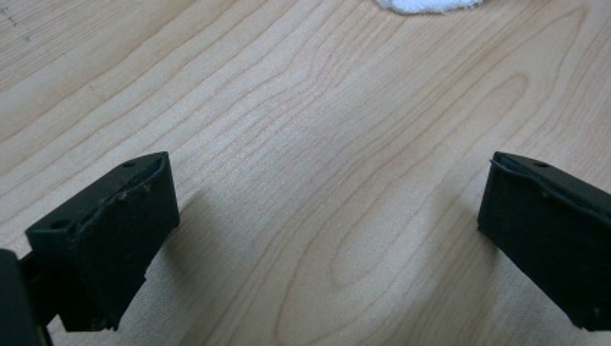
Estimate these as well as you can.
the spot at (512,258) vs the spot at (424,42) nearer camera: The spot at (512,258)
the spot at (290,105) distance from viewpoint: 4.4 inches
the spot at (513,54) to the spot at (255,229) depth separation: 1.0 inches
the spot at (103,156) distance from viewpoint: 4.1 inches
